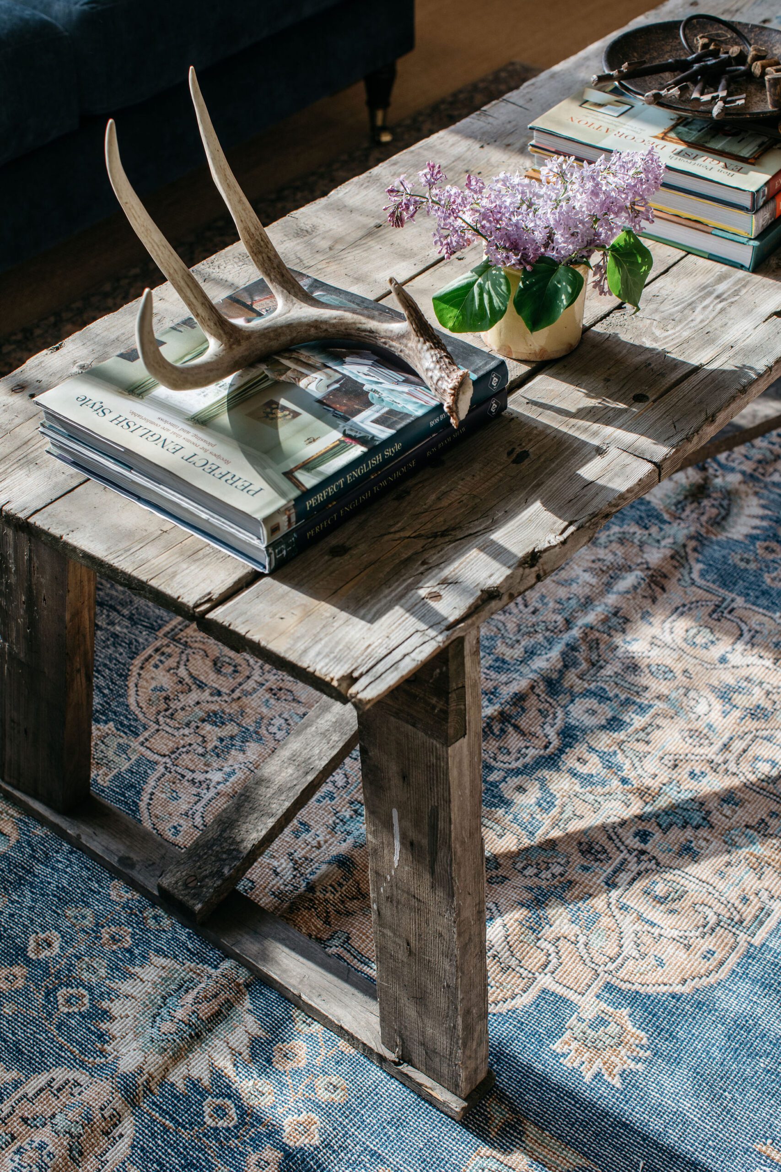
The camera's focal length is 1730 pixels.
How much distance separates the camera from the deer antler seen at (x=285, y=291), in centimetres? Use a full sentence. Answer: Looking through the camera, the deer antler seen at (x=285, y=291) is about 144.2 centimetres away.
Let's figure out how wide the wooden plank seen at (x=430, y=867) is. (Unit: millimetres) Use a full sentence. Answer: The real-world width of the wooden plank seen at (x=430, y=867) is close to 88 millimetres.
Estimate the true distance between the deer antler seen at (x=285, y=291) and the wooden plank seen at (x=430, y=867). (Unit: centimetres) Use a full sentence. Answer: The direct distance between the deer antler seen at (x=285, y=291) and the wooden plank seen at (x=430, y=867) works out to 48.8 centimetres.
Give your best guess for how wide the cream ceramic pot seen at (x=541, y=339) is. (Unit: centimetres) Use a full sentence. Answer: The true width of the cream ceramic pot seen at (x=541, y=339) is 8.5 centimetres.
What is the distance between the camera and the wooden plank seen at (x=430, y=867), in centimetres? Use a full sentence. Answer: Relative to the camera, the wooden plank seen at (x=430, y=867) sits at a depth of 135.1 centimetres.
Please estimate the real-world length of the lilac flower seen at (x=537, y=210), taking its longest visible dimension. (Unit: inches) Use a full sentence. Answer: The true length of the lilac flower seen at (x=537, y=210), not its pixel size, is 8.3 inches.
